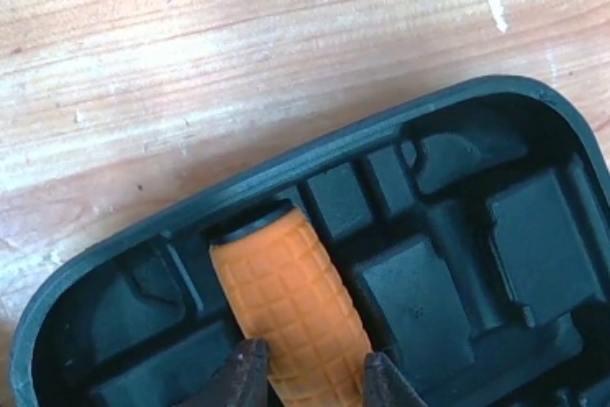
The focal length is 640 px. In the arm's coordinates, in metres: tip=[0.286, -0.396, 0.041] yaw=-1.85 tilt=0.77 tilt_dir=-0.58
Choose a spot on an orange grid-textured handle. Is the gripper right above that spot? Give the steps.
Orange grid-textured handle: at (281, 279)
Spot straight below the gripper: (315, 364)
Offset right in the picture ≈ -0.009 m
Offset up in the picture ≈ 0.020 m
Picture right, in the arm's axes = (cos(yaw), sin(yaw)) = (cos(-1.85), sin(-1.85)) = (-0.276, -0.961)
Picture up, in the arm's axes = (-sin(yaw), cos(yaw)) = (0.961, -0.276)
Move = offset right · picture right + offset up · picture up = -0.009 · (-0.276, -0.961) + 0.020 · (0.961, -0.276) = (0.022, 0.003) m
New position = tip + move = (0.286, -0.396) + (0.022, 0.003) = (0.308, -0.393) m
Length of the move = √(0.022² + 0.003²) = 0.022 m
Lined up (within 0.02 m)? 0.022 ≥ 0.02, so no
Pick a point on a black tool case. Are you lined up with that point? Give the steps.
Black tool case: at (466, 214)
Spot straight below the gripper: (315, 364)
Offset right in the picture ≈ 0.041 m
Offset up in the picture ≈ 0.035 m
Picture right, in the arm's axes = (cos(yaw), sin(yaw)) = (cos(-1.85), sin(-1.85)) = (-0.276, -0.961)
Picture up, in the arm's axes = (-sin(yaw), cos(yaw)) = (0.961, -0.276)
Move = offset right · picture right + offset up · picture up = 0.041 · (-0.276, -0.961) + 0.035 · (0.961, -0.276) = (0.022, -0.049) m
New position = tip + move = (0.286, -0.396) + (0.022, -0.049) = (0.308, -0.445) m
Length of the move = √(0.022² + (-0.049)²) = 0.054 m
Lined up (within 0.02 m)? 0.054 ≥ 0.02, so no
